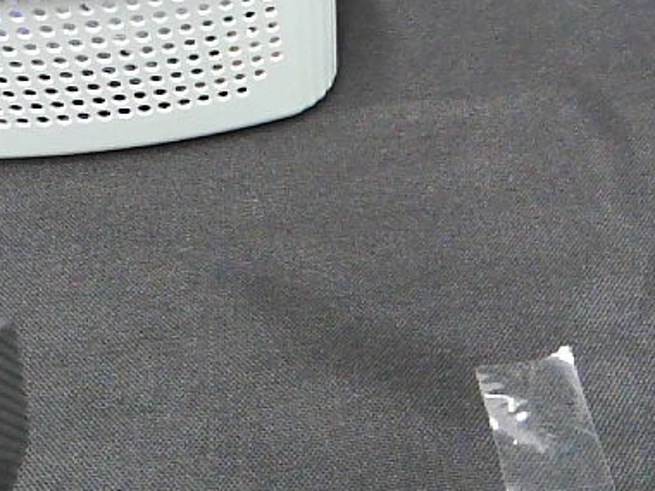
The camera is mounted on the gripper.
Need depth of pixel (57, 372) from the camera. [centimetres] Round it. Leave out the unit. 40
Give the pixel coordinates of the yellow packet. yellow packet not found
